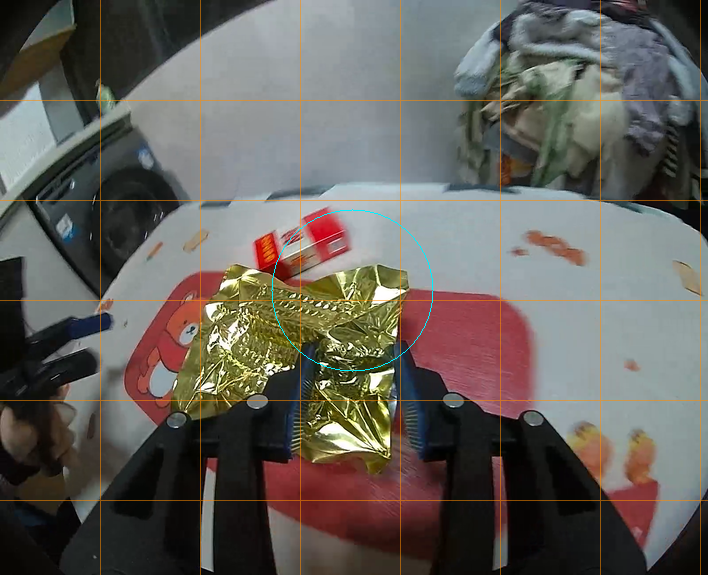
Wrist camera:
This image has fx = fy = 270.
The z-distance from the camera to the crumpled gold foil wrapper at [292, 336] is 13.8 cm.
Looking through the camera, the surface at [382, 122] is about 83.3 cm away.
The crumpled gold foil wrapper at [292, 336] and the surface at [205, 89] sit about 109.3 cm from each other.
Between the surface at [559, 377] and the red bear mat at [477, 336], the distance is 6.4 cm.
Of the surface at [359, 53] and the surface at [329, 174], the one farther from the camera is the surface at [329, 174].
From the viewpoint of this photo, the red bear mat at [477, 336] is 16.4 cm away.
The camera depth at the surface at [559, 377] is 12.6 cm.
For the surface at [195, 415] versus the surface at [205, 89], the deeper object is the surface at [205, 89].
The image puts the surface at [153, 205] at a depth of 90.7 cm.
